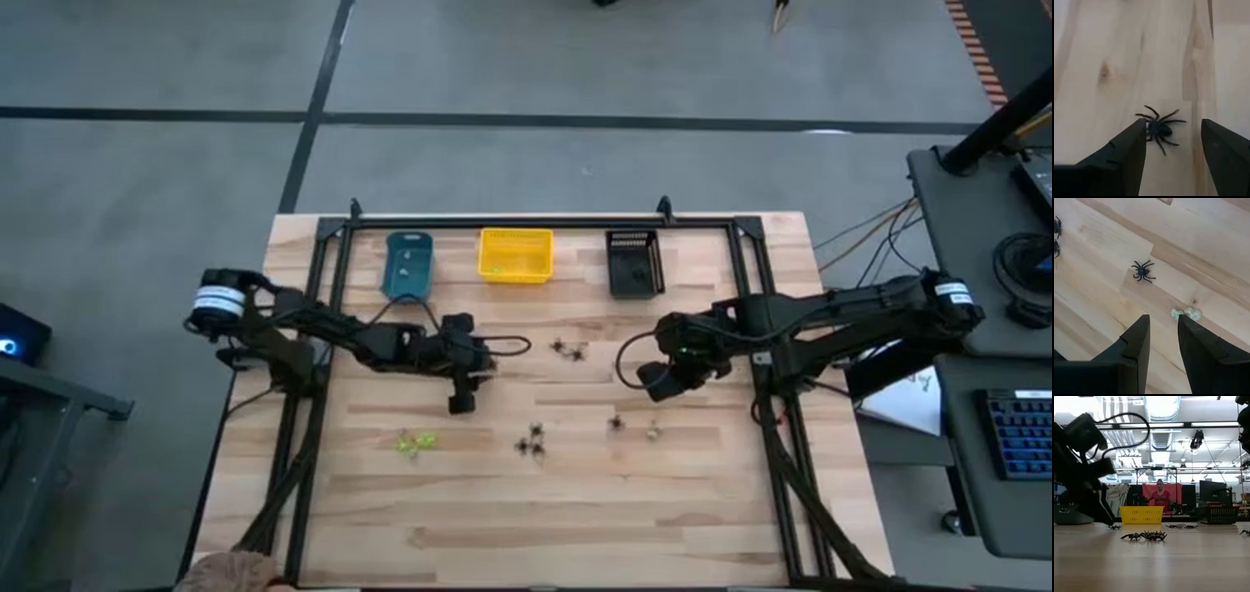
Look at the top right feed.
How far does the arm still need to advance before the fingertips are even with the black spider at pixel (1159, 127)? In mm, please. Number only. 11
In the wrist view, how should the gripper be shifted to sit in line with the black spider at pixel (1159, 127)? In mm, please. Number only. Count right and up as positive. [-9, -7]
